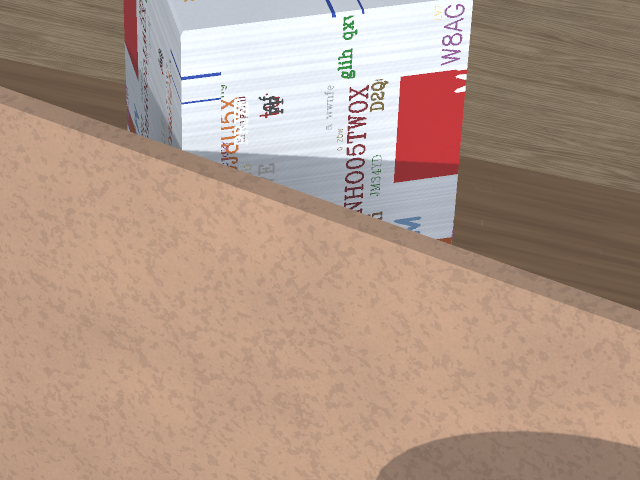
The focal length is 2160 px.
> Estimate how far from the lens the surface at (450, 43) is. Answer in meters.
0.520 metres
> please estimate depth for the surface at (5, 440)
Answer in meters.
0.610 metres
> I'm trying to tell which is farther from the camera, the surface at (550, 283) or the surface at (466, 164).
the surface at (466, 164)
